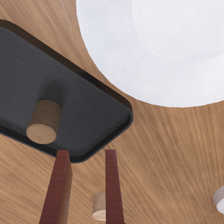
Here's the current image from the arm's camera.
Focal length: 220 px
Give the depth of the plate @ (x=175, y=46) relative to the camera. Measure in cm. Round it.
19 cm
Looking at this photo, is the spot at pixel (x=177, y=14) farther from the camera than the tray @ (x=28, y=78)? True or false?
False
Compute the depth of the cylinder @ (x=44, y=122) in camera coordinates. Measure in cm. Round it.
20 cm
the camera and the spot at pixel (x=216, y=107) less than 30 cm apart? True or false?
True
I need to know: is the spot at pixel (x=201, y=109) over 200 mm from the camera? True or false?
True
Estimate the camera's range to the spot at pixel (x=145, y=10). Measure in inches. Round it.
7 in
